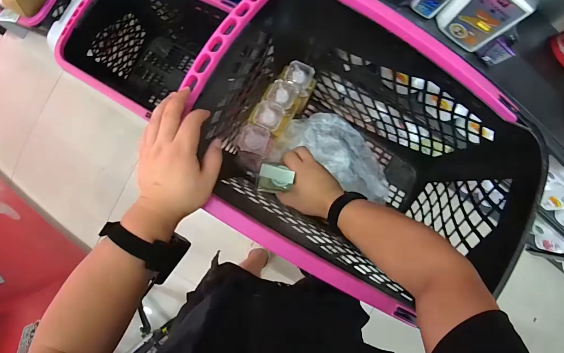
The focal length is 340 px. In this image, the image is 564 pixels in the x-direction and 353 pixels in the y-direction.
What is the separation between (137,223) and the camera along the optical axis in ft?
1.13

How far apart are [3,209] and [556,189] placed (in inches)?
73.26

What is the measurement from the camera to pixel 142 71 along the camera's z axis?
1205 millimetres

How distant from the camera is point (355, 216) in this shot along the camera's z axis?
1.559 feet

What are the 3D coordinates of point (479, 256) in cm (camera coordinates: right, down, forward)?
(35.9, 14.9, 52.1)

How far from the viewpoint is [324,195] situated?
521mm

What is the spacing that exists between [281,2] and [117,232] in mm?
407

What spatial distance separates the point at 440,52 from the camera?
17.02 inches

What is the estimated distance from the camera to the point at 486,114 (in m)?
0.48

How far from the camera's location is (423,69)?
0.48 meters

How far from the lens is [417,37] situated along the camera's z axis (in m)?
0.43

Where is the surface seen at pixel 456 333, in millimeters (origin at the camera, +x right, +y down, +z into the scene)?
(171, 154, 269)

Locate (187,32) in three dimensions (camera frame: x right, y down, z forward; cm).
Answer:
(-31.5, -48.3, 102.3)

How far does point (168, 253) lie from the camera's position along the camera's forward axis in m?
0.39
